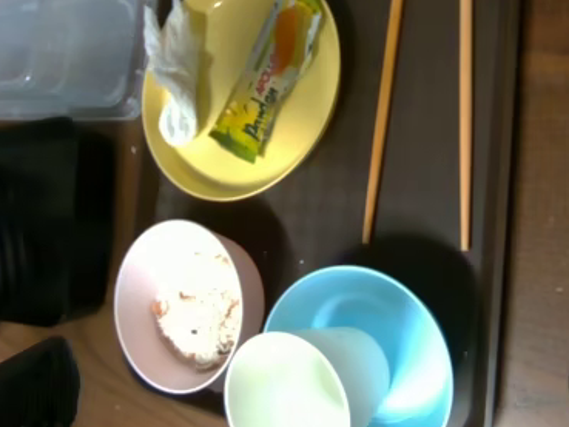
Can you tell how far point (373, 341) is from the camera, in centimeters?
=> It's about 31.6 cm away.
distance from point (373, 341) to point (205, 381), in centimeters?
=> Around 12.0 cm.
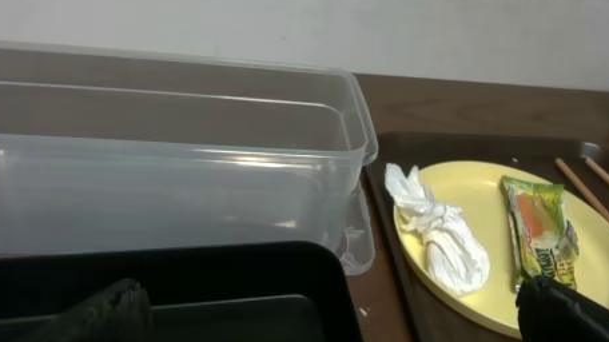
Can you tell how far point (115, 186) is from the camera, in centimeters?
=> It's about 26.2 cm away.
distance from point (389, 24) to point (416, 108), in centimeters?
=> Around 12.6 cm.
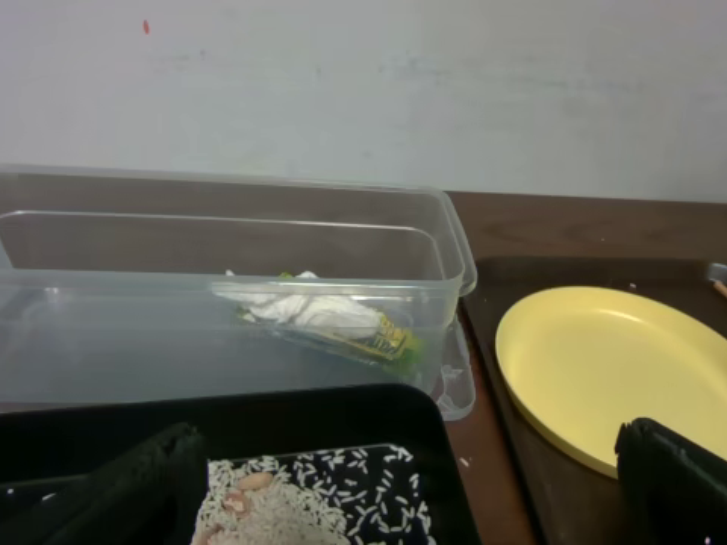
Can you tell how far point (58, 468) is from the camera, in centimeters?
=> It's about 26.1 cm away.
distance from point (127, 317) to point (455, 105), in centimeters?
=> Around 42.3 cm.
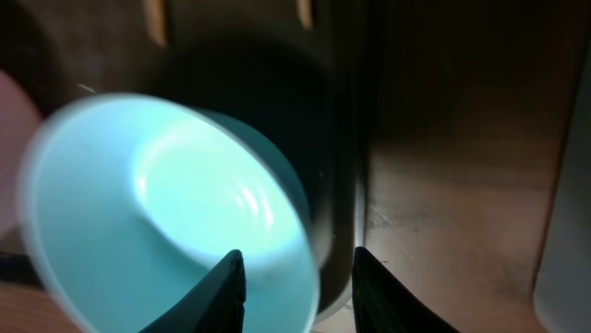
Can you tell how far point (149, 55) is from the camera, in centimeters?
=> It's about 13.7 cm away.
distance from point (27, 273) to point (149, 55), in centimeters?
=> Around 18.4 cm.
